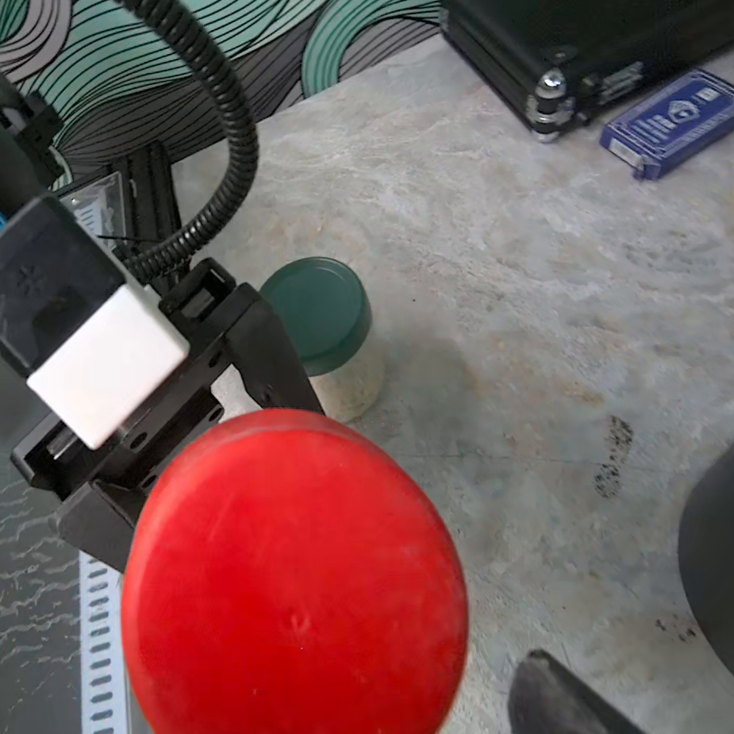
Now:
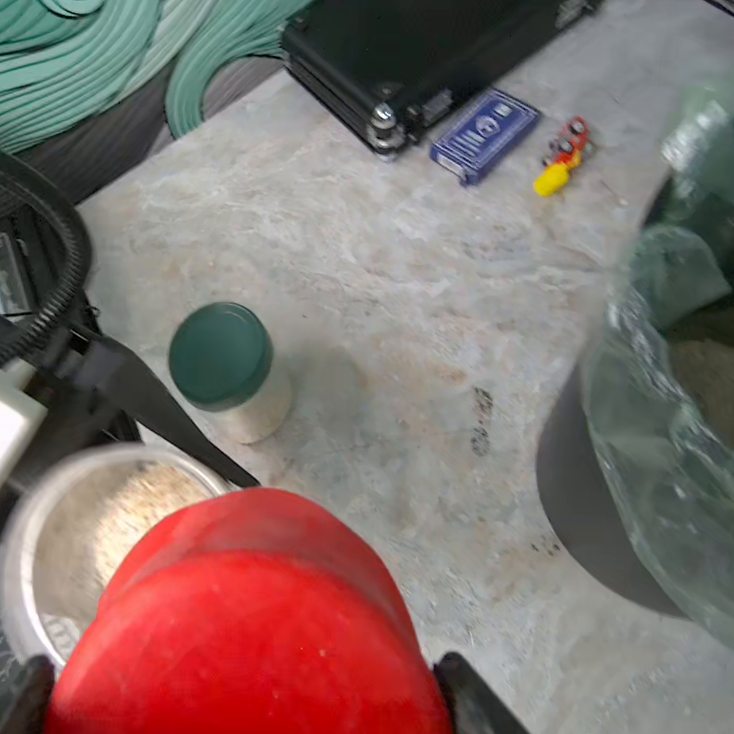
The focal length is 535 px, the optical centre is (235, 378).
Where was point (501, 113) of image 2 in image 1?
[705, 98]
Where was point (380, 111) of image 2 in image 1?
[548, 78]
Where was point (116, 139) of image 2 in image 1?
[244, 90]
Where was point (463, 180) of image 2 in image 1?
[639, 172]
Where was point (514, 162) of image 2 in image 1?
[711, 159]
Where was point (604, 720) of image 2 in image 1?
out of view
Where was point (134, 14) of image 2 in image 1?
out of view
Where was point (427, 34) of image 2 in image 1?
out of view
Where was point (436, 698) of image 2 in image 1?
on the gripper
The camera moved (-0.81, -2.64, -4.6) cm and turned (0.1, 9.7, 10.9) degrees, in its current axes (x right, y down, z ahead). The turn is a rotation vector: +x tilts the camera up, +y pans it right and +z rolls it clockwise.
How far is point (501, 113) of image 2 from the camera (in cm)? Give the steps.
In image 1: (705, 98)
Lens distortion: small, but non-square pixels can throw off triangulation
Depth ≈ 53.8 cm
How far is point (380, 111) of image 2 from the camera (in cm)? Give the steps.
In image 1: (548, 78)
Lens distortion: small, but non-square pixels can throw off triangulation
Depth ≈ 53.1 cm
